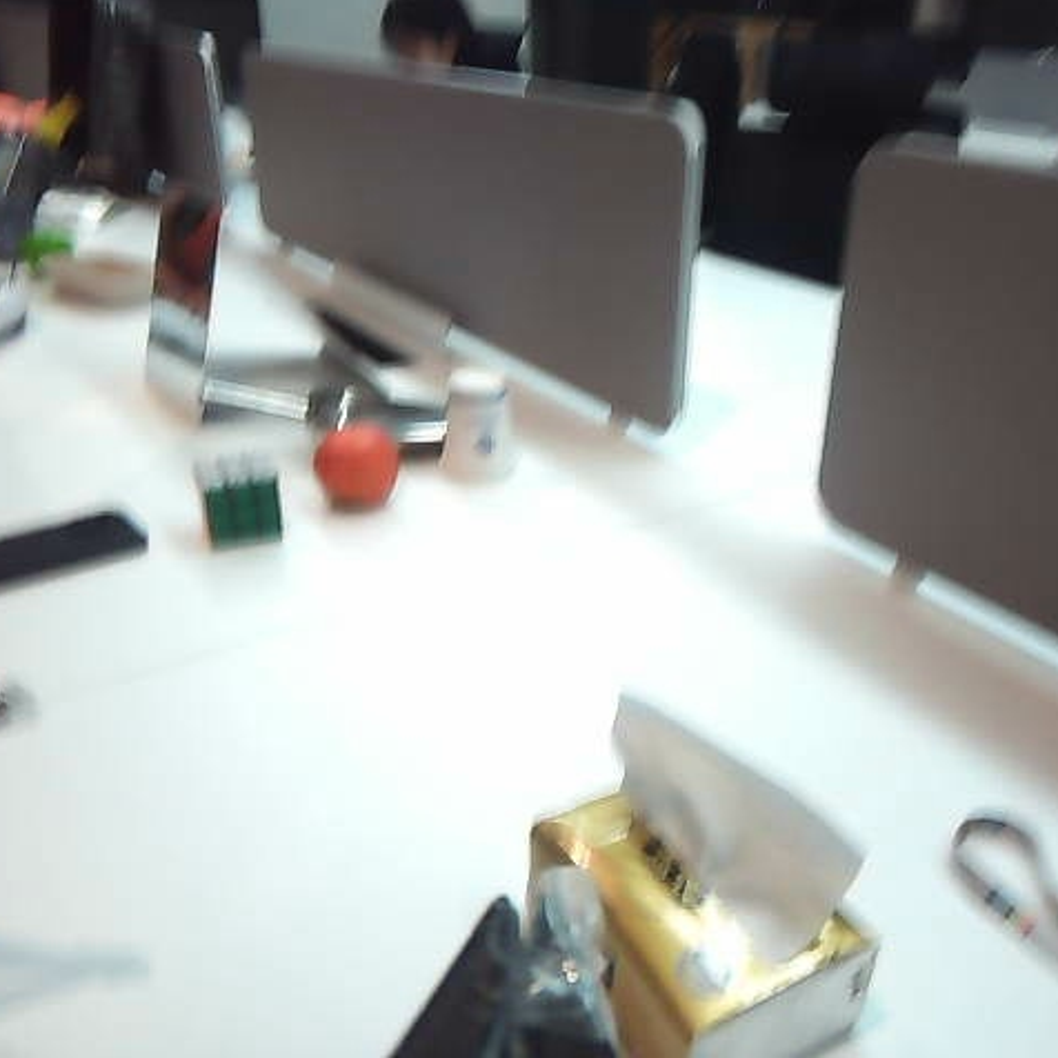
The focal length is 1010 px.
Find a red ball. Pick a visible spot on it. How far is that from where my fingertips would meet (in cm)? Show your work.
Where the fingertips would meet: at (529, 914), depth ≈ 9.6 cm
Red ball: at (356, 458), depth ≈ 88.0 cm
Forward = object depth - fingertip depth = 88.0 - 9.6 = 78.4 cm
Right of the fingertips ≈ -22.4 cm
Down from the fingertips ≈ -9.1 cm
Straight-line distance = √(forward² + right² + down²) = √(78.4² + (-22.4)² + (-9.1)²) = 82.0 cm
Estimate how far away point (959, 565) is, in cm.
76.6
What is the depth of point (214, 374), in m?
1.166
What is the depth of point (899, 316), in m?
0.749
